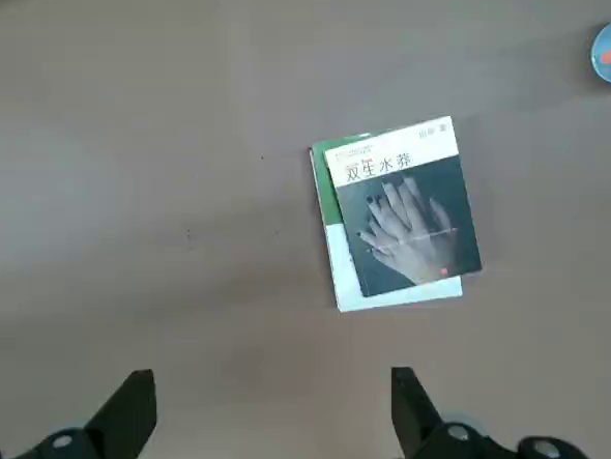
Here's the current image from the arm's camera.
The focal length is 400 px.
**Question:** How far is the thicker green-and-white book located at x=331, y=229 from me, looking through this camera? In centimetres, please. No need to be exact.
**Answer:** 56 centimetres.

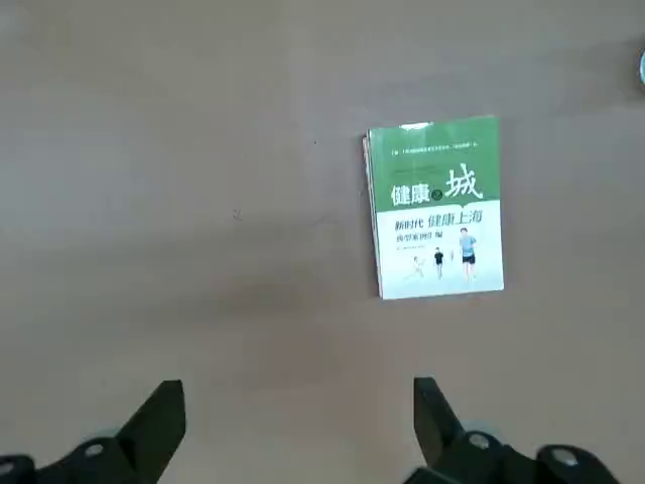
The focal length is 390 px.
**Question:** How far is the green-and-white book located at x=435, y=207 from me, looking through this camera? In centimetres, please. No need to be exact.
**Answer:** 54 centimetres.

